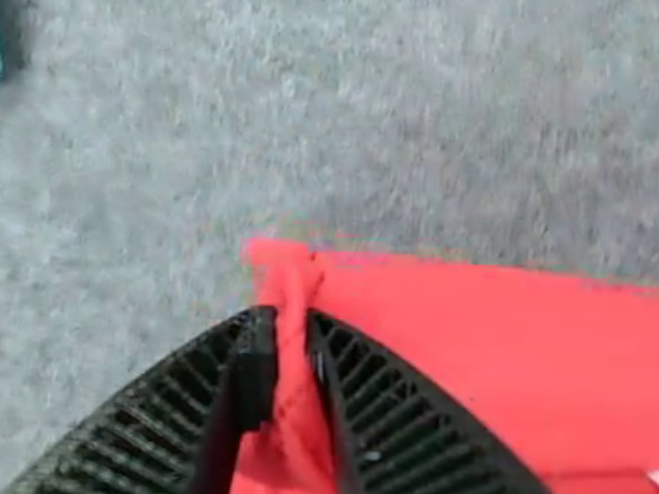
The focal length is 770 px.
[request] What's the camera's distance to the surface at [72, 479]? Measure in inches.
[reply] Looks like 3.6 inches.
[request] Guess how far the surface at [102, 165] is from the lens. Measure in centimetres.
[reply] That's 23.7 centimetres.
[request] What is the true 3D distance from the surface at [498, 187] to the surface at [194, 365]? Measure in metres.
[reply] Around 0.163 metres, point to point.
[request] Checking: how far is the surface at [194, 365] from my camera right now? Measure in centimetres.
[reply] The surface at [194, 365] sits about 11.8 centimetres away.
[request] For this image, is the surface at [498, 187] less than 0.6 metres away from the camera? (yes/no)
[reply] yes
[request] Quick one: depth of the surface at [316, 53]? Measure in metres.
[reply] Roughly 0.250 metres.
